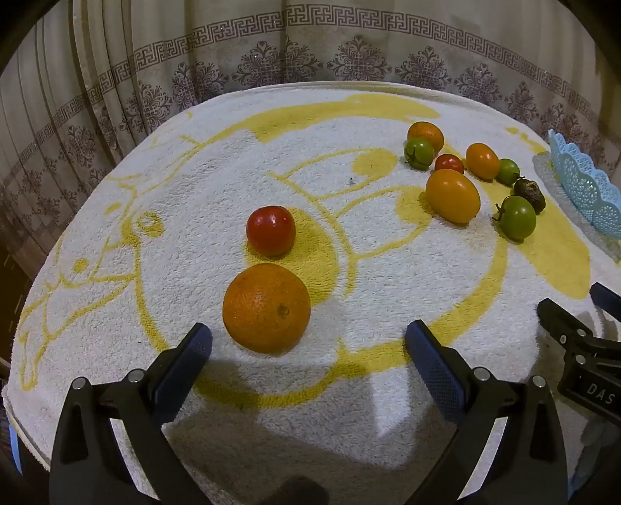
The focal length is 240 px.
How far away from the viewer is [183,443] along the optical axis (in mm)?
75

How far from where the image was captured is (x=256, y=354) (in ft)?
0.34

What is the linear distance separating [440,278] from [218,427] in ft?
0.46

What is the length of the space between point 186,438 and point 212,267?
3.89 inches

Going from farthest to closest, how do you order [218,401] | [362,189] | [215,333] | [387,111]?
[387,111] → [362,189] → [215,333] → [218,401]

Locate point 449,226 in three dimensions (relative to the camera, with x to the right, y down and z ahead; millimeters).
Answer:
(102, -21, 150)

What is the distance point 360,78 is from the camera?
0.42 m

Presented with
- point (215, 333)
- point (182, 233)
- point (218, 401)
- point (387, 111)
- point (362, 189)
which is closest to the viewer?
point (218, 401)

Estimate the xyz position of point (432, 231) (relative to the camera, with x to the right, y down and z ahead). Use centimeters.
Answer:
(8.5, -1.7, 14.8)

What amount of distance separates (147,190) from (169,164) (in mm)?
46

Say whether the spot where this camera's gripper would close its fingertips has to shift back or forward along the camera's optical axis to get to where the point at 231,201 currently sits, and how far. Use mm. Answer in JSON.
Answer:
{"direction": "forward", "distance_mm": 41}

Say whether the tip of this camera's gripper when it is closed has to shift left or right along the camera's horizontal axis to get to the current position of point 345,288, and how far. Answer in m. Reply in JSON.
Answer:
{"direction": "right", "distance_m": 0.020}

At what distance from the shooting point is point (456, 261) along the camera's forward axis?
0.432 feet

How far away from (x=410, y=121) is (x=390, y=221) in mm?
199

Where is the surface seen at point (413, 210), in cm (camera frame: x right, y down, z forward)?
(7.7, -3.3, 16.0)

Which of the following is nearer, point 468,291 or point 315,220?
point 468,291

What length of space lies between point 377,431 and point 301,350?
0.173 feet

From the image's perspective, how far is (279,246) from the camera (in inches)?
5.18

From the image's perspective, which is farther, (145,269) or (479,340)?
(145,269)

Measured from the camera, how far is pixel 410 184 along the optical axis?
0.587ft

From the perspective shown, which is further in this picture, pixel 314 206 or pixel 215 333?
pixel 314 206

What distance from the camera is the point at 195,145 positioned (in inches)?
9.36

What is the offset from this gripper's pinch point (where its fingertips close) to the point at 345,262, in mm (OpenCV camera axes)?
(22, -31, 5)

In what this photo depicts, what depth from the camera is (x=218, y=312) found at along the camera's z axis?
119 mm

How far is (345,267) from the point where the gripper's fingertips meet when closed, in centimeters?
3.6

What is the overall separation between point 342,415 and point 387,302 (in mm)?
62

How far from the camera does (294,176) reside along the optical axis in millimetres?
186
